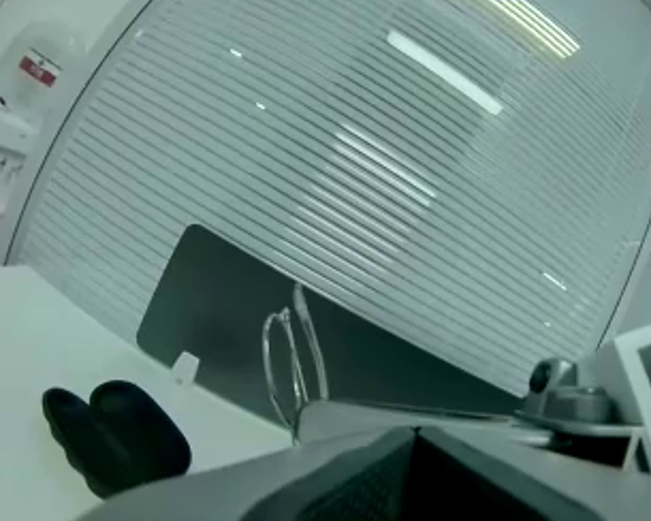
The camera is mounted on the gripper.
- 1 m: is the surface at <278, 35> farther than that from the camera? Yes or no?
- No
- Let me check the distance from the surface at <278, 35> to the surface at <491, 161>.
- Approx. 0.470 m
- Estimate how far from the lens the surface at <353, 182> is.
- Approx. 0.551 m
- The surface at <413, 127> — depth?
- Approx. 0.551 m
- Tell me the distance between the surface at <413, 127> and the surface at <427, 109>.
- Approx. 0.048 m
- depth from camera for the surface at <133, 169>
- Approx. 0.555 m
